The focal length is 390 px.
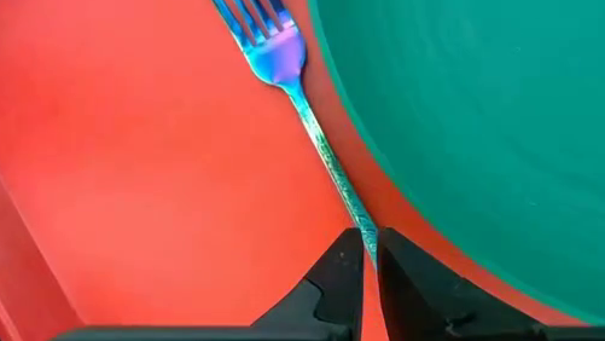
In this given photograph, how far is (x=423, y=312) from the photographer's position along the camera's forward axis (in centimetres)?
6.3

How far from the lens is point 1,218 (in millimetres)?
188

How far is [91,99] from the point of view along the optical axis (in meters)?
0.182

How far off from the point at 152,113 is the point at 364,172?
9.5 cm

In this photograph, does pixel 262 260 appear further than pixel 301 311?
Yes

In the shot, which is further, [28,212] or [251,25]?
[28,212]

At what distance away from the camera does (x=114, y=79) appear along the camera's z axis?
7.01 inches

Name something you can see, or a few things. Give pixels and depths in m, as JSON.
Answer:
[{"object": "fork", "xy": [291, 93], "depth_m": 0.152}]

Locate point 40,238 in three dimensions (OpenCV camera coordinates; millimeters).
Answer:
(-123, 32, 192)

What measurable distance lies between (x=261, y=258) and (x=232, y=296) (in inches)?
0.89

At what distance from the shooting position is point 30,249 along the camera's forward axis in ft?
0.623

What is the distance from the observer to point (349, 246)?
0.090m

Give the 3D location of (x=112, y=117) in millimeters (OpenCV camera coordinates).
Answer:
(-84, -23, 180)

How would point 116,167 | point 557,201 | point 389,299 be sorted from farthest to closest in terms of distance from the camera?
1. point 116,167
2. point 557,201
3. point 389,299

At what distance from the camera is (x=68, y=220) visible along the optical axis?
189 mm

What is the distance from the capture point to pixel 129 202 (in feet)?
0.598

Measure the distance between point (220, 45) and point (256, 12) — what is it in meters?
0.022
